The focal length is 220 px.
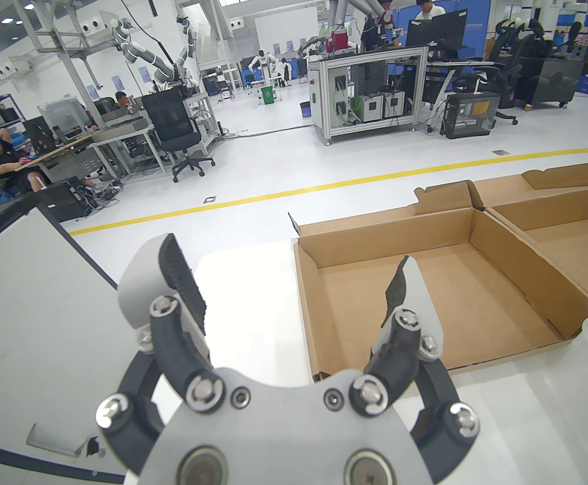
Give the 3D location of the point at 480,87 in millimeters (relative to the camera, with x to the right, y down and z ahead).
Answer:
(2574, -2090, 2651)

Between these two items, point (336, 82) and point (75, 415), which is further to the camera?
point (336, 82)

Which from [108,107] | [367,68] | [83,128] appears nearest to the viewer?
[367,68]

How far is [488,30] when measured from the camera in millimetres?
3796

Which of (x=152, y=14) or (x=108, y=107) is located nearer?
(x=152, y=14)

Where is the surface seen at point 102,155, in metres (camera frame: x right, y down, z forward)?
(-2.671, -1.300, 3.040)

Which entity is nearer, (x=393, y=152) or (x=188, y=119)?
(x=393, y=152)

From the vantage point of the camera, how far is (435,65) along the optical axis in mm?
2222

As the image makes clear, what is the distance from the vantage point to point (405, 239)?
1.271ft

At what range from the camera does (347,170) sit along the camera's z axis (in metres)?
2.268

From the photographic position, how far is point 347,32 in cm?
233.9

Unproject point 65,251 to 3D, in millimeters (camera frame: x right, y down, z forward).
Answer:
(-466, 13, 438)

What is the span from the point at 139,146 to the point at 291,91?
4158mm

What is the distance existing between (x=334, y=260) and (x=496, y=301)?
0.796ft

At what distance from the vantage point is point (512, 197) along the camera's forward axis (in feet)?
1.209

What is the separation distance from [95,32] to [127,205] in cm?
293.7

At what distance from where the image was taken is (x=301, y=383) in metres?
0.276

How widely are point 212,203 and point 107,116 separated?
8.976ft

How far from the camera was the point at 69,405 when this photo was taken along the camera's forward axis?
37.7 centimetres

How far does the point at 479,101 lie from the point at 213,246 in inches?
126.61

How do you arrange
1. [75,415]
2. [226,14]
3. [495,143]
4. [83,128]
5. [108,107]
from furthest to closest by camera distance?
[226,14] > [108,107] > [83,128] > [495,143] > [75,415]

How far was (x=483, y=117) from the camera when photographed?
7.773ft

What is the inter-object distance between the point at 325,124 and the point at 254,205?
1.564 metres
